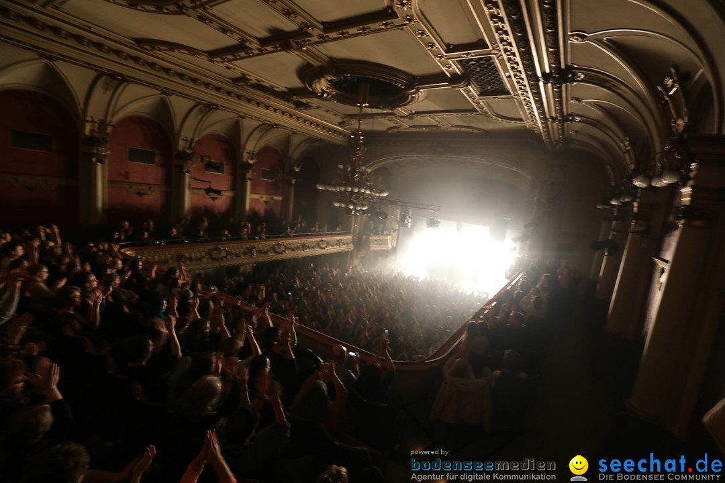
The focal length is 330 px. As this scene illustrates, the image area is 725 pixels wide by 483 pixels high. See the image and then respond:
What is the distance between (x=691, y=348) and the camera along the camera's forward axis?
3.59 m

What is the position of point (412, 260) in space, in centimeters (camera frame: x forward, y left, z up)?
(2086, -313, -120)

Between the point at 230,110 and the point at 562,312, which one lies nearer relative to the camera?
the point at 562,312

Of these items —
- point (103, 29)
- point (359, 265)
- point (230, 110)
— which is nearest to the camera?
point (103, 29)

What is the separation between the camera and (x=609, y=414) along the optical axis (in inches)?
184

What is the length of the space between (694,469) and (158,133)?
1406 centimetres

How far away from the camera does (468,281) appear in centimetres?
2066

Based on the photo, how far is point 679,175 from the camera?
11.8 feet

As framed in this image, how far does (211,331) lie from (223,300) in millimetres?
1999

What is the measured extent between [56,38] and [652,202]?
11617 mm

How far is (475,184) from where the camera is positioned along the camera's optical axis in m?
16.8

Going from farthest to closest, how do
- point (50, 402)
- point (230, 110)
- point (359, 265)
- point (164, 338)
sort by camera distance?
point (359, 265)
point (230, 110)
point (164, 338)
point (50, 402)

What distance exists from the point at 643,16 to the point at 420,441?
544 centimetres

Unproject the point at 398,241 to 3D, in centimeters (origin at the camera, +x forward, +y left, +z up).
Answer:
(1988, -214, -2)

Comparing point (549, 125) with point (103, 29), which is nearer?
point (103, 29)

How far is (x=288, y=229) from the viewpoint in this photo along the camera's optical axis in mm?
14695

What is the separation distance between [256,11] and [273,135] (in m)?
10.1

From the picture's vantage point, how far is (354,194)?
8219mm

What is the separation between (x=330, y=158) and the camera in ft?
56.3

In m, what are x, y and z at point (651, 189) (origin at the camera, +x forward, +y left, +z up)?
(6.05, -5.25, 0.94)

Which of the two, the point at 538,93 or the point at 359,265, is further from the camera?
the point at 359,265

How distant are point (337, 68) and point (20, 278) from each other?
5.88 meters

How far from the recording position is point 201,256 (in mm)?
10570
